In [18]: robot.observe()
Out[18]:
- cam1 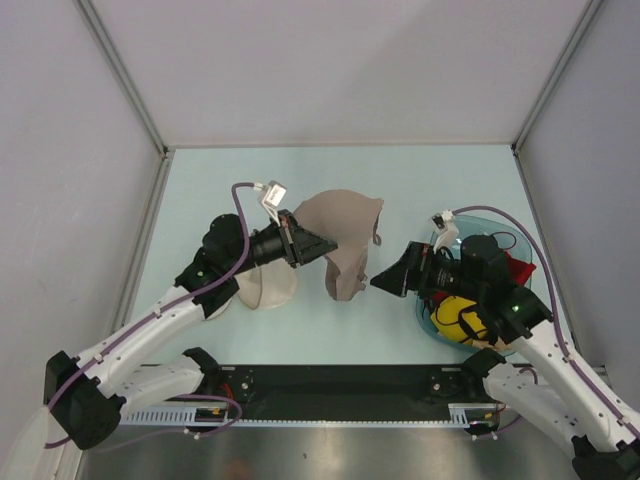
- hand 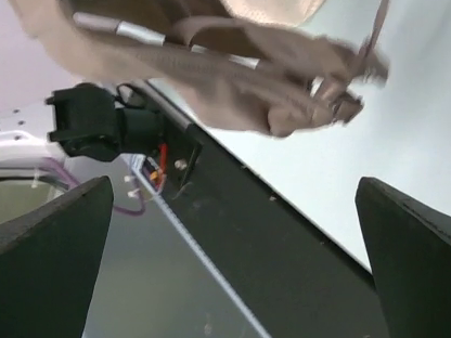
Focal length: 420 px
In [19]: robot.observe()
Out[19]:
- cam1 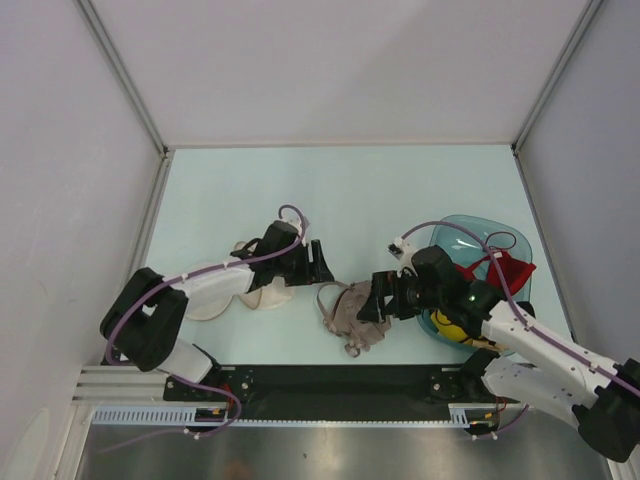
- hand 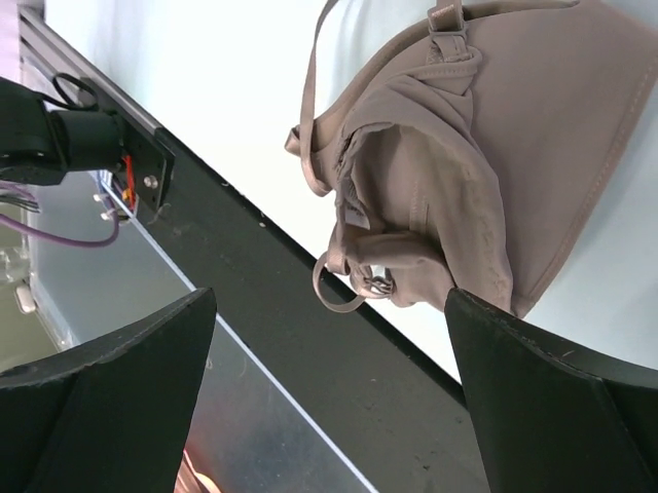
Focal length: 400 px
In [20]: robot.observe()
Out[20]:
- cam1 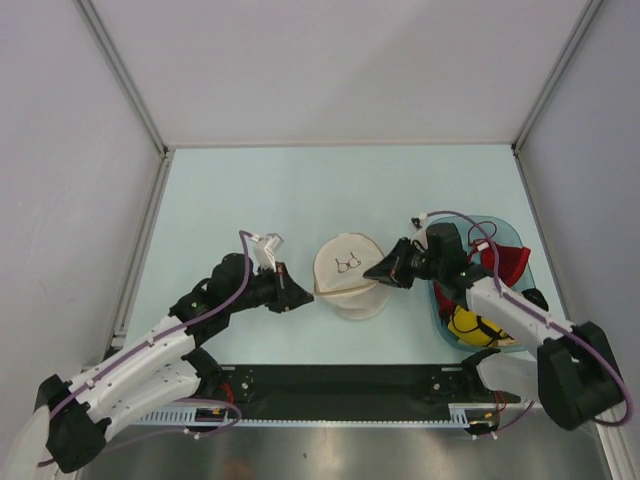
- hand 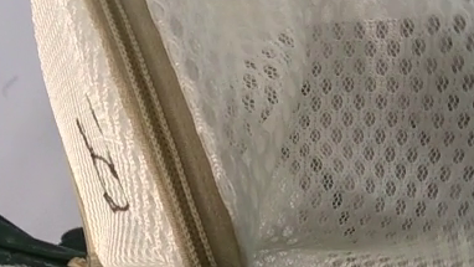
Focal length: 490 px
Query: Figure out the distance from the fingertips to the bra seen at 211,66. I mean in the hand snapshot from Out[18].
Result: Approx. 4.0 cm
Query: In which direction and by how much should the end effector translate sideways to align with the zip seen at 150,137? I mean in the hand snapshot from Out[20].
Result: 1.2 cm to the left
